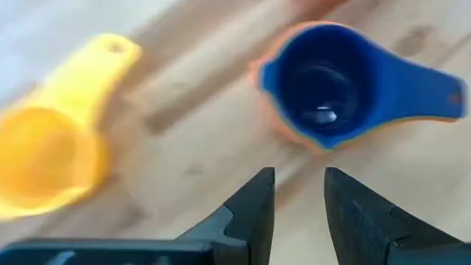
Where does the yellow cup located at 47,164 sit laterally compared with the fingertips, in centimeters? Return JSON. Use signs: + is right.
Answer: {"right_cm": -18.5}
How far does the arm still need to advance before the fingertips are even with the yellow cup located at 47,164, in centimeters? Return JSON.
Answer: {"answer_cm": 10.3}
